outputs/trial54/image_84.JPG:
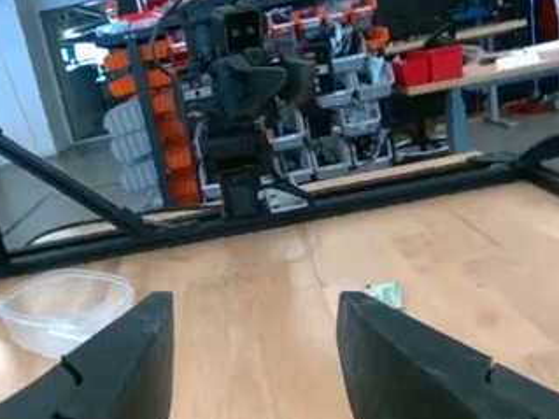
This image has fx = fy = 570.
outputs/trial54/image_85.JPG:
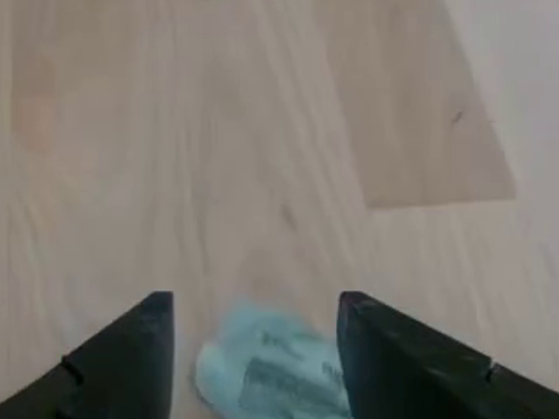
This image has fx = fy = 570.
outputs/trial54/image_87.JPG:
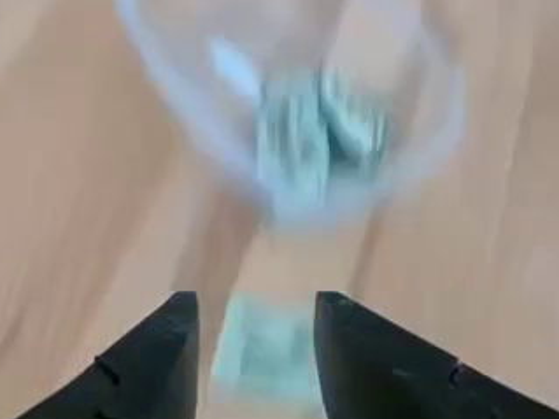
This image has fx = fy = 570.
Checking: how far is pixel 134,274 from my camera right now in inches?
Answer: 8.5 inches
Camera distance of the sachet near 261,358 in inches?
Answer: 8.2 inches
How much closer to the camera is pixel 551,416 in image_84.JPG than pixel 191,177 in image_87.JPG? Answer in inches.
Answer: 6.7 inches
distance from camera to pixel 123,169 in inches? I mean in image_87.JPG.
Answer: 9.2 inches
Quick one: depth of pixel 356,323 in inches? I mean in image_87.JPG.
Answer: 3.6 inches
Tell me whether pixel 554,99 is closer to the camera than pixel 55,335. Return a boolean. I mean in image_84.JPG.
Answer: False
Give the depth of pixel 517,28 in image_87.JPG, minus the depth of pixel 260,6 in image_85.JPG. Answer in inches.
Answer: 4.4 inches
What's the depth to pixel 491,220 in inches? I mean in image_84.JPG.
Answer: 26.5 inches
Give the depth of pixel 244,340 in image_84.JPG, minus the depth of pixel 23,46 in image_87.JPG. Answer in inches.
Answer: 9.4 inches
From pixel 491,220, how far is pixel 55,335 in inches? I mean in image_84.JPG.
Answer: 19.1 inches
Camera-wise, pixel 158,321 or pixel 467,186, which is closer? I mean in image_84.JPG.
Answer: Pixel 158,321
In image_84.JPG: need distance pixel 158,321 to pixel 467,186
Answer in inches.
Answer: 29.2 inches
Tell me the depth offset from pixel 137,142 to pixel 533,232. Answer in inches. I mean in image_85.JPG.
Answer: 0.9 inches
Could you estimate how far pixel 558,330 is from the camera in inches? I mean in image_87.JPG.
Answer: 9.0 inches
